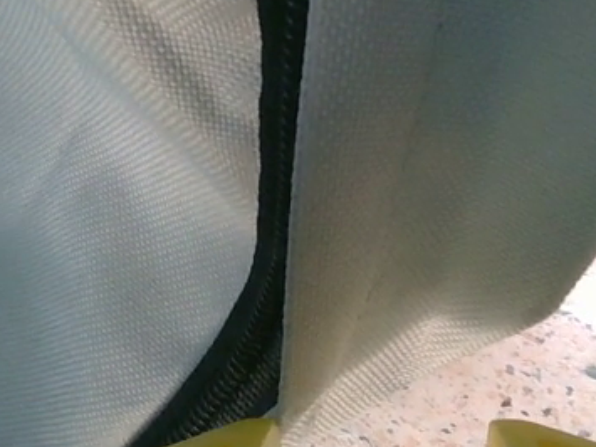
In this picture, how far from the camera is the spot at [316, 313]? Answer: 9.4 centimeters.
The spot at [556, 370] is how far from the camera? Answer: 12.9 centimeters.
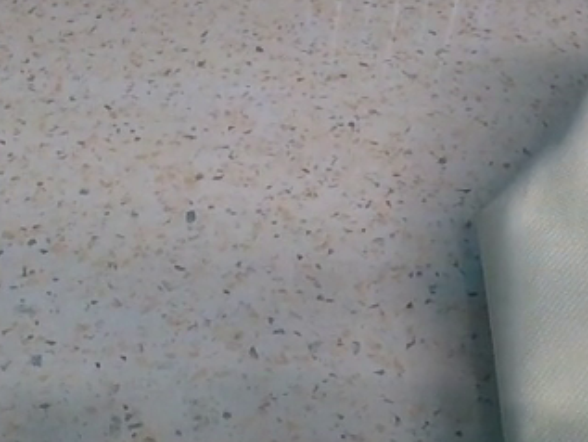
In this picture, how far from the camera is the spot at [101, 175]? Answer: 24.9 centimeters.
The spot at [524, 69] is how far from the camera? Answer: 31.6 centimeters.
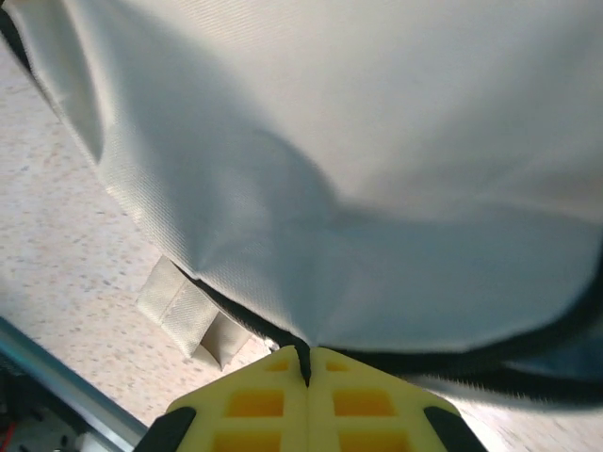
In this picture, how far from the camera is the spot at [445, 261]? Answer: 14.1 centimeters.
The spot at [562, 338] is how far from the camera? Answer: 12.7 centimeters.
